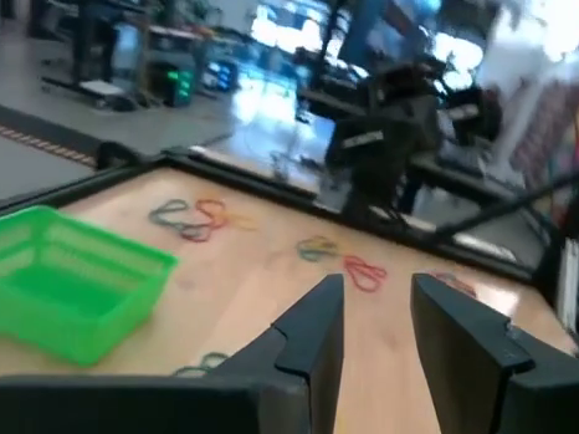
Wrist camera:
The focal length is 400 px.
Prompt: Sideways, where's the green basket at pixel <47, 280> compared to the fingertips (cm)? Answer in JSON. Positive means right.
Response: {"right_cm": -28.3}

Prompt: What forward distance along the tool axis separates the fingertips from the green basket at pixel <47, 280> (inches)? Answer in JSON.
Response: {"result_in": 9.2}

